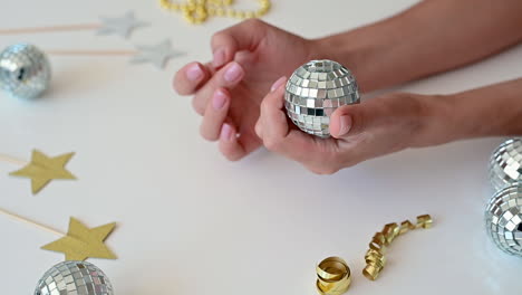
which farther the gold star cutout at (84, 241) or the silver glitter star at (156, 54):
silver glitter star
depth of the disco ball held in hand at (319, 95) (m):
0.650
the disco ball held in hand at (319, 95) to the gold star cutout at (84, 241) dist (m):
0.198
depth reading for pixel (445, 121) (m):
0.725
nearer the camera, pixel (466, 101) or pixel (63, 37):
pixel (466, 101)
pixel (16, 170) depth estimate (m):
0.777
